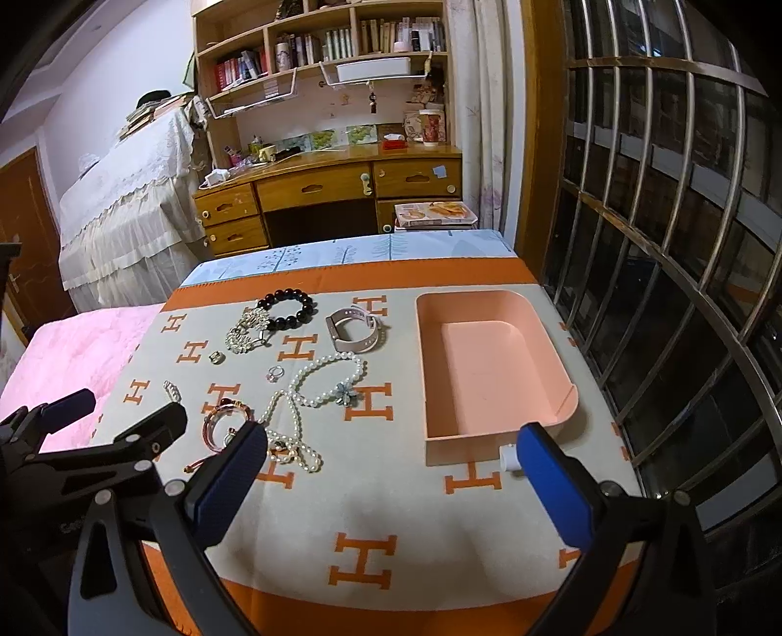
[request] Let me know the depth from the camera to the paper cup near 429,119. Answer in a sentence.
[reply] In this image, the depth of the paper cup near 429,119 is roughly 101.4 cm.
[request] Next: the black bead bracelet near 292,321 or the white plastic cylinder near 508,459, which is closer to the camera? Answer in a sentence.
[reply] From the camera's viewpoint, the closer of the black bead bracelet near 292,321 and the white plastic cylinder near 508,459 is the white plastic cylinder.
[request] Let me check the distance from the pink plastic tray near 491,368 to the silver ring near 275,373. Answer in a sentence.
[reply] The actual distance between the pink plastic tray near 491,368 and the silver ring near 275,373 is close to 23.8 cm.
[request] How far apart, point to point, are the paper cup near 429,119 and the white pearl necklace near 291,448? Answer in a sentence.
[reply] Between the paper cup near 429,119 and the white pearl necklace near 291,448, the distance is 129.9 cm.
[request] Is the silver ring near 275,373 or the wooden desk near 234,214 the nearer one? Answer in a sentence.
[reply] Of the two, the silver ring near 275,373 and the wooden desk near 234,214, the one nearest the camera is the silver ring.
